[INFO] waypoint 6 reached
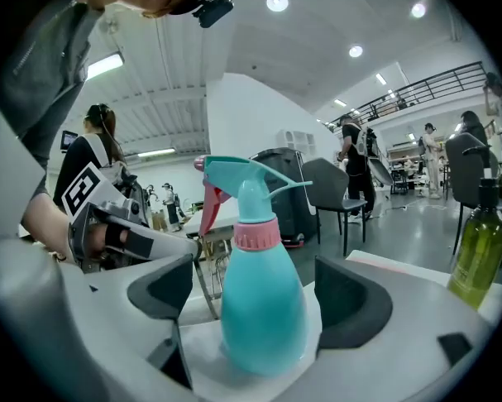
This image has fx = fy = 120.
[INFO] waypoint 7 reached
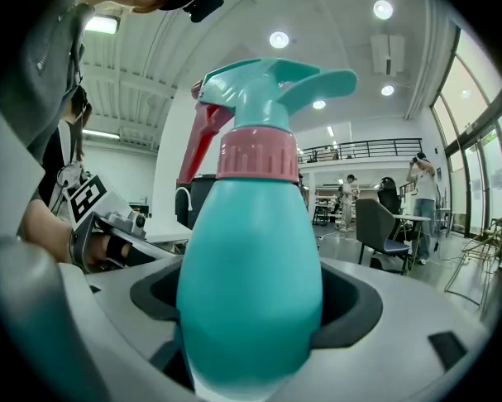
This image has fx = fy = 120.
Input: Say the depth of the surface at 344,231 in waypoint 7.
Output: 2.90 m
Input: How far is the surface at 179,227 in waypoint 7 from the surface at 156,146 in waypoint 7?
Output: 3.64 m
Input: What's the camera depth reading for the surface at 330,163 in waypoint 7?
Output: 4.30 m
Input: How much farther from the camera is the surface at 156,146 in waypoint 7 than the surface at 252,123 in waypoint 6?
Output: 0.87 m
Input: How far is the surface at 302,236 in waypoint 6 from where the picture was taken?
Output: 1.18 m
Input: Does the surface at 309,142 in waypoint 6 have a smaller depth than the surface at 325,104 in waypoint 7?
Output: yes
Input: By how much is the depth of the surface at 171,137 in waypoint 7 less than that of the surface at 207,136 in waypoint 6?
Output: 1.78 m
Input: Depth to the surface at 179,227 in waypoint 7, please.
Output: 0.93 m
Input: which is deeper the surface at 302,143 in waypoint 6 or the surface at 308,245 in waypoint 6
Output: the surface at 302,143 in waypoint 6
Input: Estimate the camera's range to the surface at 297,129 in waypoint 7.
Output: 4.90 m
